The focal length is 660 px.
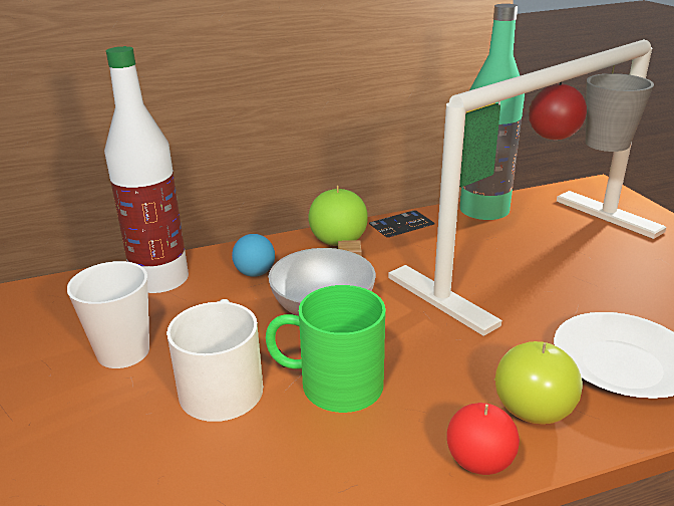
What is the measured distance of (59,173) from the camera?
1.17 meters

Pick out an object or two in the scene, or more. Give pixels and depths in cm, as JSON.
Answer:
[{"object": "ball", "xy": [253, 255], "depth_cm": 84.7}, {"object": "cup", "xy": [614, 109], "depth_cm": 81.7}, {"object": "mug", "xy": [334, 356], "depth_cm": 62.6}]

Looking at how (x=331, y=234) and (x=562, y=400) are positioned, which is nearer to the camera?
(x=562, y=400)

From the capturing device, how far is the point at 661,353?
2.369 ft

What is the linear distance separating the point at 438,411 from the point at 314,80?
78.0cm

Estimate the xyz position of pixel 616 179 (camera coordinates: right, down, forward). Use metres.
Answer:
(0.401, -0.106, 0.971)

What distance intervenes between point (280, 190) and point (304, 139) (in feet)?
0.38

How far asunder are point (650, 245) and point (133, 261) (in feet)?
2.30

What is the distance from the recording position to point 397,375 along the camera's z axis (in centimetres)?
70.7

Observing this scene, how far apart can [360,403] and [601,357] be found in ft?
0.89

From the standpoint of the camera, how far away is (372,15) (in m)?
1.24

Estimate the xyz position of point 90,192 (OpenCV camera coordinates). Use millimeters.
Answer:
(-456, -112, 1210)

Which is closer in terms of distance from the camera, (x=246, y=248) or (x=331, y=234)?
(x=246, y=248)

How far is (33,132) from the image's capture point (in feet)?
3.69

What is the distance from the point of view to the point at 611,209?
0.99m

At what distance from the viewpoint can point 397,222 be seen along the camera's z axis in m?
1.01

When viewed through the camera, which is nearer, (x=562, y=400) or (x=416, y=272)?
(x=562, y=400)

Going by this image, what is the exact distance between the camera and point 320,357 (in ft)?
2.08
